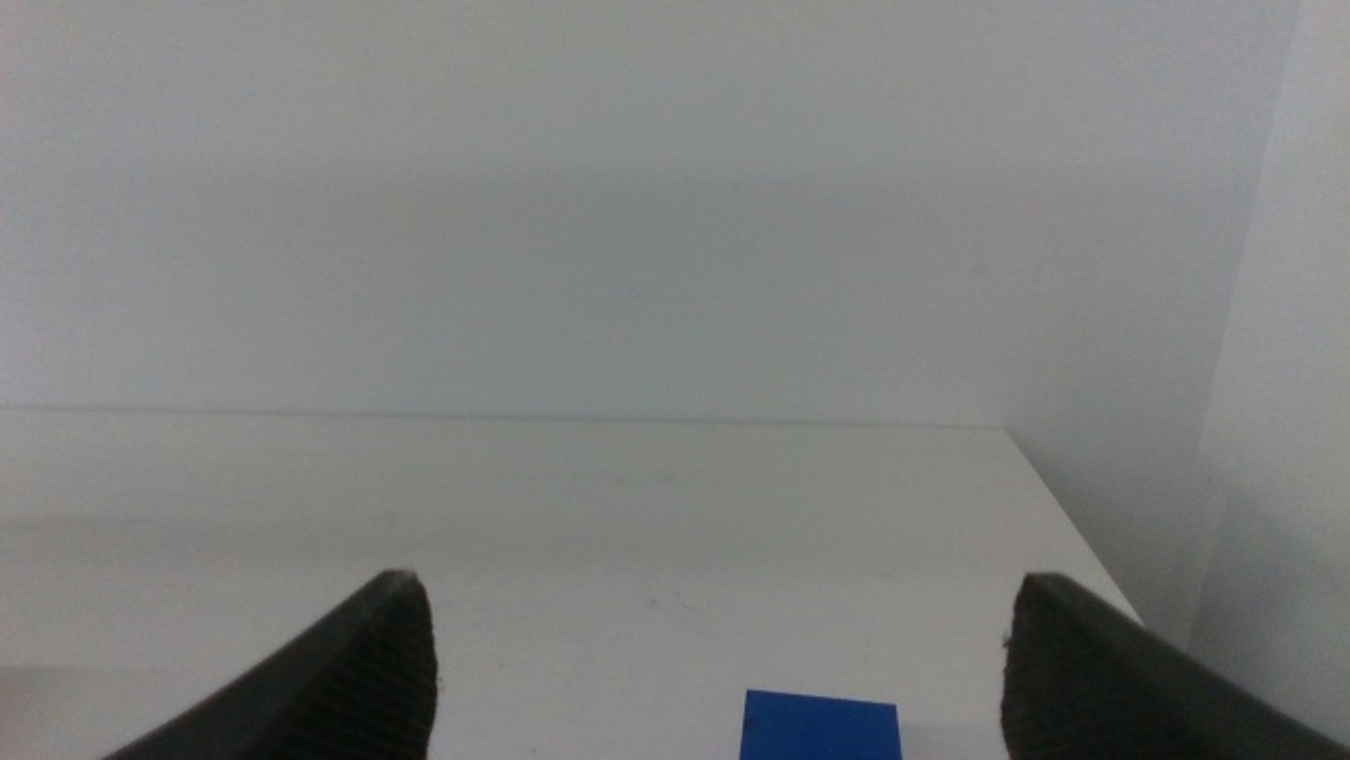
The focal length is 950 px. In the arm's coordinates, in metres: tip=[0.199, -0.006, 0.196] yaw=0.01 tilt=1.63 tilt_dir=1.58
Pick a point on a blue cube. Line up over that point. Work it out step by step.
Blue cube: at (821, 725)
Where the gripper would land: below the image
Offset right in the image ≈ 0.045 m
Offset up in the image ≈ 0.176 m
Image right, in the arm's axes = (cos(yaw), sin(yaw)) = (cos(0.01), sin(0.01)) = (1.000, 0.010)
Image up, in the arm's axes = (-sin(yaw), cos(yaw)) = (-0.010, 1.000)
Move = offset right × image right + offset up × image up = 0.045 × (1.000, 0.010) + 0.176 × (-0.010, 1.000) = (0.043, 0.176) m
Target = tip + move = (0.199, -0.006) + (0.043, 0.176) = (0.242, 0.170) m
Length of the move = √(0.043² + 0.176²) = 0.181 m
Lined up before moving (within 0.02 m)? 0.181 ≥ 0.02, so no
